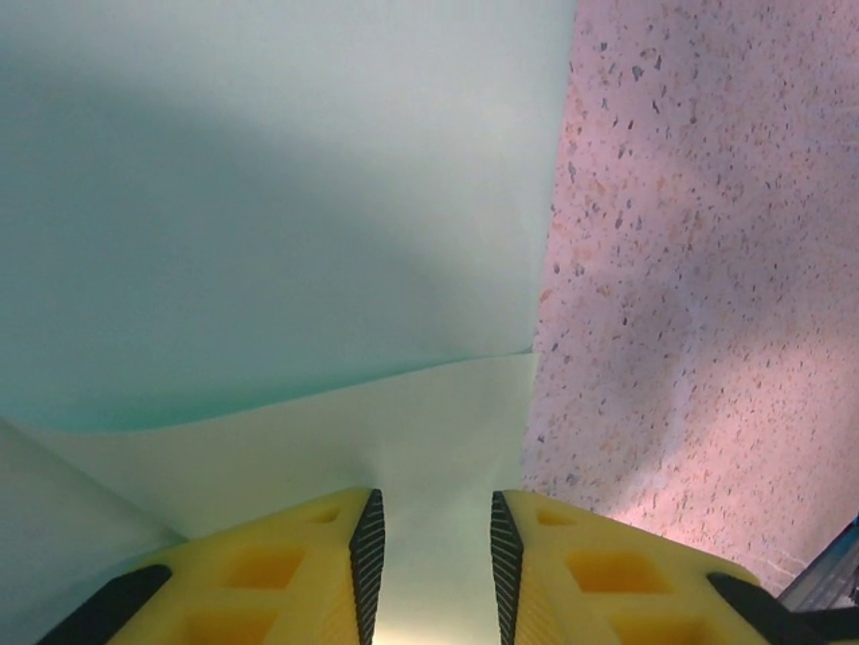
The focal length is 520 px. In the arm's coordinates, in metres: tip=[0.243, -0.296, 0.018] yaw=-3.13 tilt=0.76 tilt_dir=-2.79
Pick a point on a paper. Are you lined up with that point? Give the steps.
Paper: at (431, 436)
Going straight down, the gripper lands at: (404, 492)
Gap right in the image ≈ 0.007 m
Gap up in the image ≈ 0.010 m
Image right, in the arm's axes = (cos(yaw), sin(yaw)) = (cos(-3.13), sin(-3.13)) = (-1.000, -0.012)
Image up, in the arm's axes = (-sin(yaw), cos(yaw)) = (0.012, -1.000)
Move = gap right * image right + gap up * image up = 0.007 * (-1.000, -0.012) + 0.010 * (0.012, -1.000) = (-0.007, -0.010) m
Target = tip + move = (0.243, -0.296) + (-0.007, -0.010) = (0.236, -0.306) m
Length of the move = sqrt((-0.007)^2 + (-0.010)^2) = 0.012 m
Lined up (within 0.02 m)? 0.012 < 0.02, so yes
